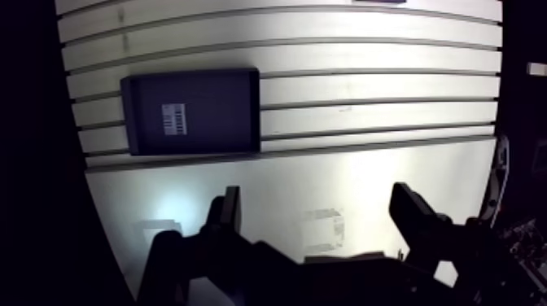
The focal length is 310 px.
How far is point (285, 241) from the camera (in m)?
0.57
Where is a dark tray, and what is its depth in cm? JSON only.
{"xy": [192, 111], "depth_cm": 47.2}
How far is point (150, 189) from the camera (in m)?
0.52
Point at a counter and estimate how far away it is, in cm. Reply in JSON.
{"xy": [391, 80], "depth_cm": 46.9}
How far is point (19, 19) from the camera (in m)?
0.36
